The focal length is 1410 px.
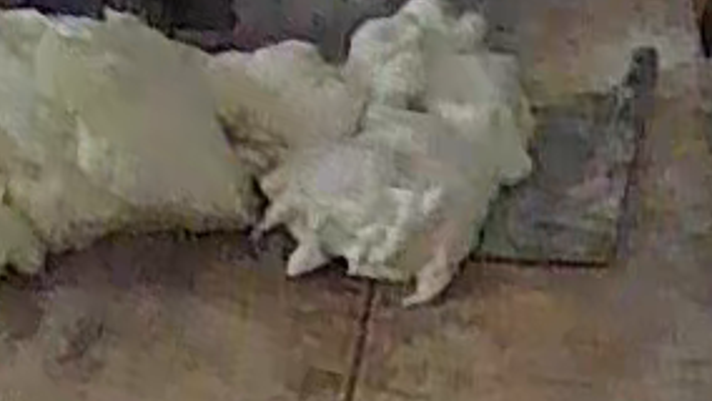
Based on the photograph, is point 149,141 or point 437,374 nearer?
point 437,374

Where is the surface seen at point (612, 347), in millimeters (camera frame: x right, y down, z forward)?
(153, 88, 835)

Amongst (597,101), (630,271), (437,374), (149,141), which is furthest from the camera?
(597,101)

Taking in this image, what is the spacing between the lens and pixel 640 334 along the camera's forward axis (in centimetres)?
85.8

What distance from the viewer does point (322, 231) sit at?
0.92 metres

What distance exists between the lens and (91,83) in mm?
987

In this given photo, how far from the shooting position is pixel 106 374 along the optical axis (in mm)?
857

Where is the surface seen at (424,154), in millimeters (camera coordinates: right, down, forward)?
(46, -31, 929)

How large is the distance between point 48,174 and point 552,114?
1.320 ft

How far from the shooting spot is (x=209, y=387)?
2.723 ft

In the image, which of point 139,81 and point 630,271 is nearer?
point 630,271

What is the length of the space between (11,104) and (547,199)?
14.91 inches

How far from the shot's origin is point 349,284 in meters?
0.92

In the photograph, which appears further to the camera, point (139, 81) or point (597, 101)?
point (597, 101)

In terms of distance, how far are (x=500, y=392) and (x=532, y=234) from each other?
155 millimetres

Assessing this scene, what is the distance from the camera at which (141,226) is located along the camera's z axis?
3.201 feet

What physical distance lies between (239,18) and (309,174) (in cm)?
43.5

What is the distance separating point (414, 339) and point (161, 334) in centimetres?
16.1

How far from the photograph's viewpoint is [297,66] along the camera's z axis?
3.299 ft

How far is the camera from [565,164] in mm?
1146

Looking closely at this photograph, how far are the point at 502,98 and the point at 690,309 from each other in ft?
0.86

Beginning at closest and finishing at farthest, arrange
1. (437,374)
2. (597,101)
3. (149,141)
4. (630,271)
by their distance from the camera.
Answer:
1. (437,374)
2. (630,271)
3. (149,141)
4. (597,101)

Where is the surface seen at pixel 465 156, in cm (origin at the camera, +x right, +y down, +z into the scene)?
(7.3, -2.9, 94.4)
